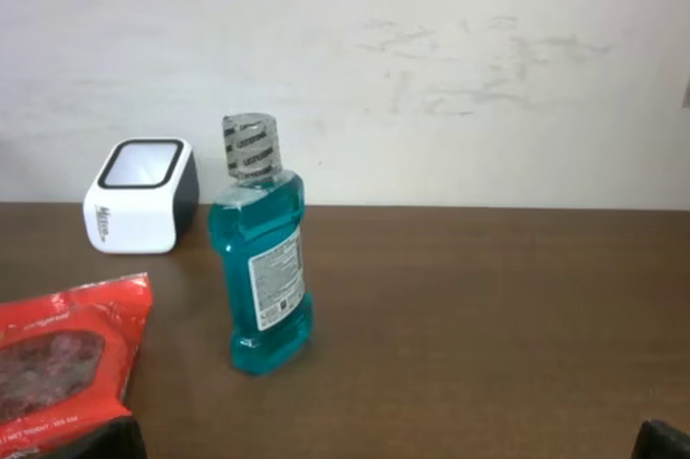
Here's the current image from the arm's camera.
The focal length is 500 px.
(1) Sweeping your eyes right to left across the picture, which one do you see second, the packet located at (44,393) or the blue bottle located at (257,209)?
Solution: The packet
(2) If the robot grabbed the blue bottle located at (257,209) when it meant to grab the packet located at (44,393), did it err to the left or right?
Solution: Right
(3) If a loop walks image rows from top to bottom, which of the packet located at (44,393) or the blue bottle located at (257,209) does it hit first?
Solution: The blue bottle
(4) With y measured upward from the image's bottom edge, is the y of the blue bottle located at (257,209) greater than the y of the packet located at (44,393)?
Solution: Yes
